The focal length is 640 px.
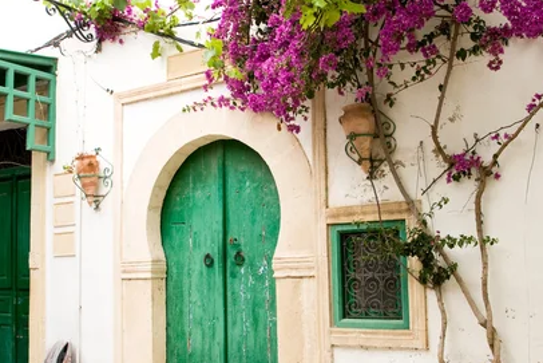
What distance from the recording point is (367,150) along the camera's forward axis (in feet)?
13.2

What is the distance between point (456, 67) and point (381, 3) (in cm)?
59

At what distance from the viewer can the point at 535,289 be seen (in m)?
3.45

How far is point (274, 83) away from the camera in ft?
13.1

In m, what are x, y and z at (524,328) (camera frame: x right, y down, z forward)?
(1.41, 0.82, 3.46)

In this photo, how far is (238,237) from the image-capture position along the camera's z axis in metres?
4.90

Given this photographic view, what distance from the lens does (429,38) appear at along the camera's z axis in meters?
3.90

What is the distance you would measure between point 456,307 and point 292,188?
1.39 meters

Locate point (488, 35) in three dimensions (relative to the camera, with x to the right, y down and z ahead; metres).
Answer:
(1.27, -0.85, 3.72)

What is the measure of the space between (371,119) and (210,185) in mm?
1599

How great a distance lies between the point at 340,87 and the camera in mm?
4130

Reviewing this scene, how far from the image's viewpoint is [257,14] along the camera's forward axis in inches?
165

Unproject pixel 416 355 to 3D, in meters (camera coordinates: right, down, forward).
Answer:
(0.88, 1.06, 3.81)

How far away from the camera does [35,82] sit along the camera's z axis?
19.4 ft

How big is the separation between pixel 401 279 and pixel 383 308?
238 millimetres

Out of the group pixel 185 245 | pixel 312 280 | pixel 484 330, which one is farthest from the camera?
pixel 185 245

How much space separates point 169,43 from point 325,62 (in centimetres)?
184

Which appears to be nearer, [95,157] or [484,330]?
[484,330]

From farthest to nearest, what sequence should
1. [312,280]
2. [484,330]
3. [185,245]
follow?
1. [185,245]
2. [312,280]
3. [484,330]

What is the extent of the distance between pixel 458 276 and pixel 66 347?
3.46m

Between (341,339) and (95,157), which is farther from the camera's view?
(95,157)

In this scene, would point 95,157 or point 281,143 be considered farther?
point 95,157

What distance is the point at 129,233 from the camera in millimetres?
5311
